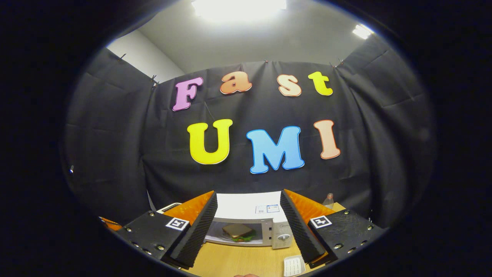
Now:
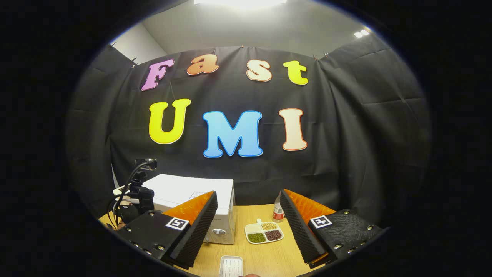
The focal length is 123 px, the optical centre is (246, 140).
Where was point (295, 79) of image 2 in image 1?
[322, 90]
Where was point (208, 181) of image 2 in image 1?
[262, 195]
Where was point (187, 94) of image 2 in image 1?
[226, 113]
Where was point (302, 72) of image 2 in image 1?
[326, 82]
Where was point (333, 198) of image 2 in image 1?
[366, 196]
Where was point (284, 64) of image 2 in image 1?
[309, 76]
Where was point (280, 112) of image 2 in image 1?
[315, 124]
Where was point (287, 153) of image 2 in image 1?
[325, 161]
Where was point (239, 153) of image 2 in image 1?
[284, 167]
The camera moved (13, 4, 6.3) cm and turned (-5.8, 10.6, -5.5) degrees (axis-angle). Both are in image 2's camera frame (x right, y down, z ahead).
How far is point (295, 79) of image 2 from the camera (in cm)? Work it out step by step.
In image 1: (322, 90)
Lens distortion: too large to triangulate
Depth by eye ≈ 77.5 cm
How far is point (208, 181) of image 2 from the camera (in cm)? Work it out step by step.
In image 1: (262, 195)
Lens distortion: too large to triangulate
Depth by eye ≈ 55.4 cm
